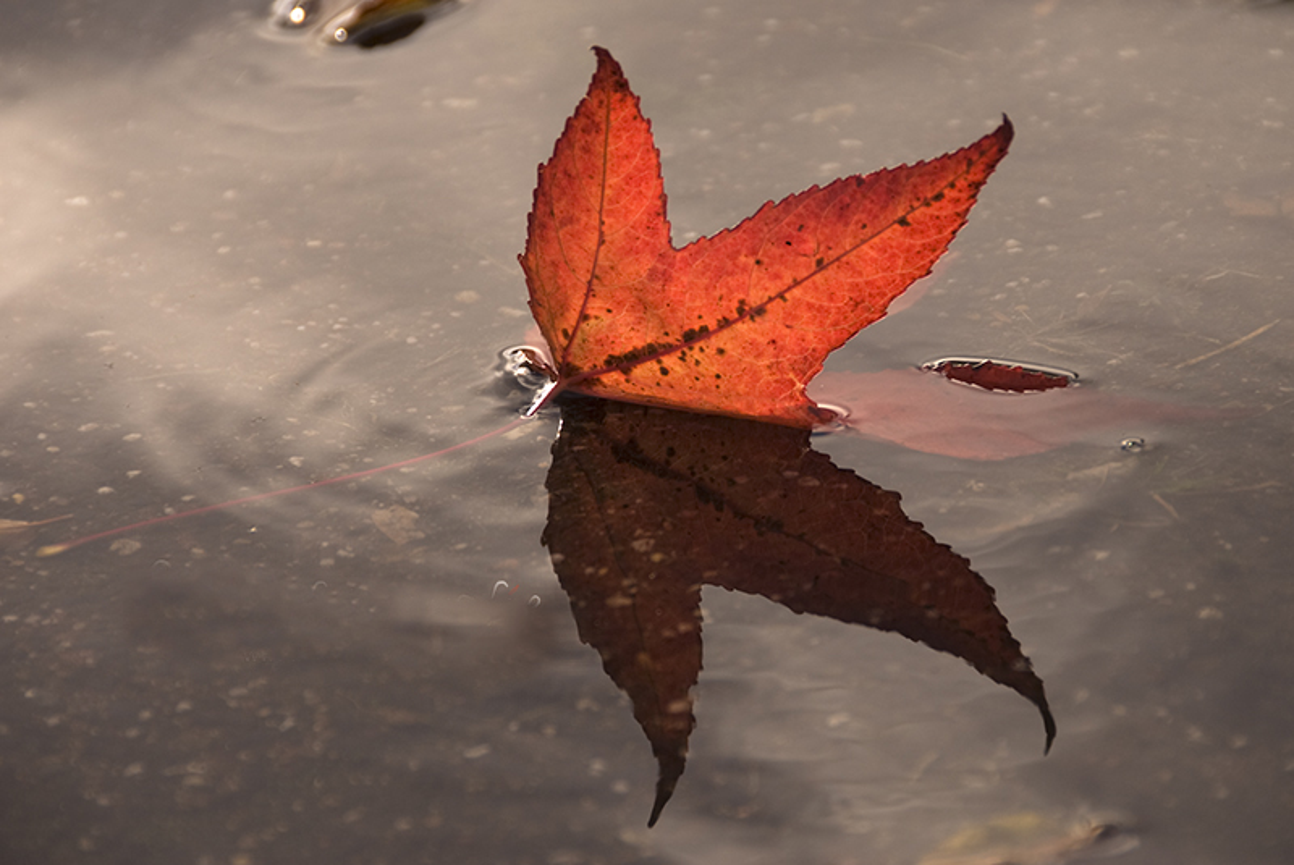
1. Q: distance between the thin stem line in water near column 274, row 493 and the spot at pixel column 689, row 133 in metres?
0.123 metres
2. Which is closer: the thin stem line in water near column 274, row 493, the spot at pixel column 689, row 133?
The thin stem line in water near column 274, row 493
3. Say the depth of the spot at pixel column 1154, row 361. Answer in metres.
0.272 metres
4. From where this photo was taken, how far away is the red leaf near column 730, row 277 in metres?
0.246 metres
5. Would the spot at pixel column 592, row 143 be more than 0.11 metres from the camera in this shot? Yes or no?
Yes
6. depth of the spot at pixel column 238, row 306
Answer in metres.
0.299 metres
